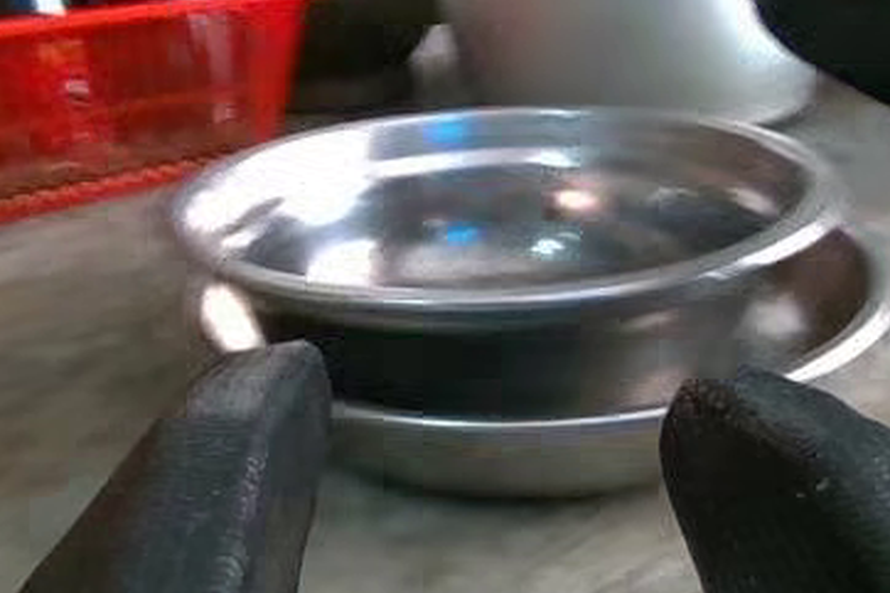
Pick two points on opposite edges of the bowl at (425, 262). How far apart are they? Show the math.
Actual size ~ 11.3 cm
Edges: (192, 262), (778, 262)
Size in pixels = 778 - 192 = 586 px
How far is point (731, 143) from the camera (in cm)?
26.0
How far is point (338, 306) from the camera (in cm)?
17.6
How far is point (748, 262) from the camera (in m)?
0.179
